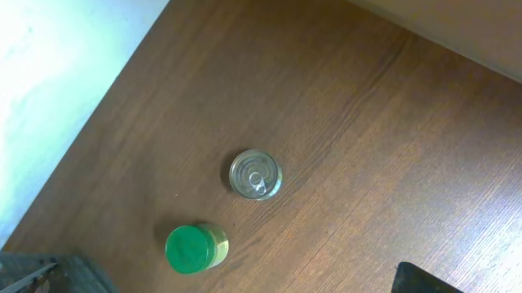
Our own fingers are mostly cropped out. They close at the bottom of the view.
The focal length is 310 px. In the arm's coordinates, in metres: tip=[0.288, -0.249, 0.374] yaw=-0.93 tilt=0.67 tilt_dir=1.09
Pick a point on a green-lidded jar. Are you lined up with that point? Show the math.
Green-lidded jar: pixel (198, 244)
Spot straight below the gripper: (320, 231)
Error right in the picture ≈ -0.154 m
Error up in the picture ≈ -0.017 m
Picture right, in the arm's axes = (cos(yaw), sin(yaw)) = (cos(-0.93), sin(-0.93)) = (0.598, -0.802)
Picture up, in the arm's axes = (-sin(yaw), cos(yaw)) = (0.802, 0.598)
Move = error right × picture right + error up × picture up = -0.154 × (0.598, -0.802) + (-0.017) × (0.802, 0.598) = (-0.106, 0.113) m
New position = tip + move = (0.288, -0.249) + (-0.106, 0.113) = (0.182, -0.136) m
Distance to move = √((-0.106)² + 0.113²) = 0.155 m
Lined up (within 0.02 m)? 0.155 ≥ 0.02, so no
